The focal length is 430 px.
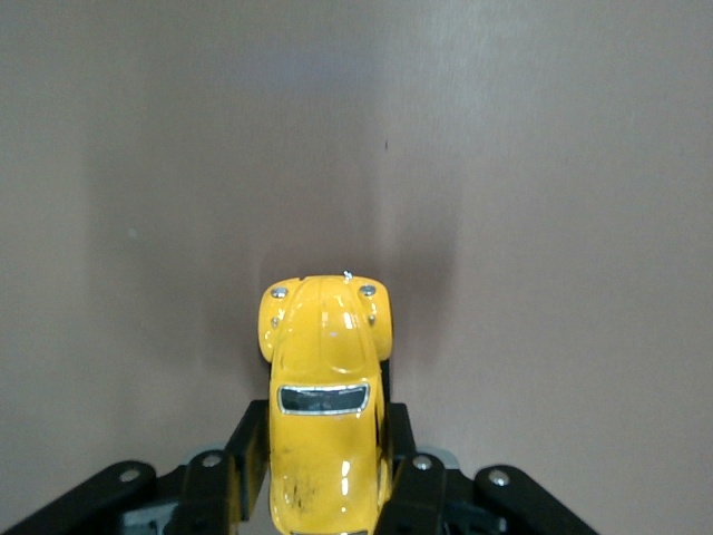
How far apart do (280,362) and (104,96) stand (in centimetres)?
12.0

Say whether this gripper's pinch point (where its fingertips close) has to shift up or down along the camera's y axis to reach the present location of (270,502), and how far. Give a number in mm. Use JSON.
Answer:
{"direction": "down", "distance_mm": 19}

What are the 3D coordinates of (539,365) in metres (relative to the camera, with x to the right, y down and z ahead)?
(0.072, 0.038, 0.170)

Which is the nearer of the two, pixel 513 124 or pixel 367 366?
pixel 367 366

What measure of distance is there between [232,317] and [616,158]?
160 millimetres

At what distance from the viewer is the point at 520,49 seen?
0.159m

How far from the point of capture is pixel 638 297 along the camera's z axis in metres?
0.168

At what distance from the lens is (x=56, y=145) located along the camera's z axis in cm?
16.2

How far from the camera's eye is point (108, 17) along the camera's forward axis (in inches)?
6.23

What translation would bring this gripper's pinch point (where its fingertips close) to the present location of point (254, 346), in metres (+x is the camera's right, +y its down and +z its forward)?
(-0.030, -0.030, 0.006)

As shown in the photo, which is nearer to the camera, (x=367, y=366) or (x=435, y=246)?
(x=367, y=366)

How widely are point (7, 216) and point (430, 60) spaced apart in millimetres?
172

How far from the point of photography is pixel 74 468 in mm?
174

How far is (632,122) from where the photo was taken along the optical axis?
6.36 inches

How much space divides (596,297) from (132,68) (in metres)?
0.198

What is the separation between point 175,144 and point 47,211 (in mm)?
57

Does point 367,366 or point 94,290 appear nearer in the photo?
point 367,366

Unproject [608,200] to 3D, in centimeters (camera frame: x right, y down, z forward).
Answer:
(9.6, -2.7, 16.4)

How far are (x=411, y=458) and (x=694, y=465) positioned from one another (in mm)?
137

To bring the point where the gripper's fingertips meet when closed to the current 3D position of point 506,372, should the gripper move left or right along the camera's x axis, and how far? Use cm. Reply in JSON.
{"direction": "right", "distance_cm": 6.9}

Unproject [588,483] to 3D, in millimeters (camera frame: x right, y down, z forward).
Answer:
(94, 88, 175)

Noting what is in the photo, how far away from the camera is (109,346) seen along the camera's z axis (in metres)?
0.169

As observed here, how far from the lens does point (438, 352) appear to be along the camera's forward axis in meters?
0.170

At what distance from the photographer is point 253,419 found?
0.466ft

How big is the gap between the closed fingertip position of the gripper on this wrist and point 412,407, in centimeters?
3.3
